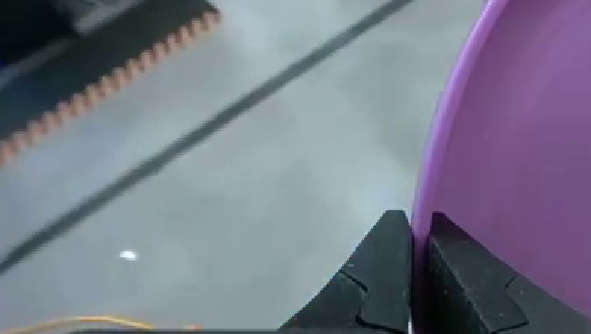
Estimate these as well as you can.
Query: Which is the more faraway one, the spot at (x=350, y=202) or the spot at (x=317, y=25)?
Result: The spot at (x=317, y=25).
Query: Which is the more faraway one, the spot at (x=114, y=55) or the spot at (x=143, y=182)?
Result: The spot at (x=114, y=55).
Query: 0.9 meters — is the spot at (x=332, y=23) closer than that to the camera?
Result: No.
Query: From the camera, how far is the spot at (x=106, y=146)?
Result: Roughly 1.98 meters.
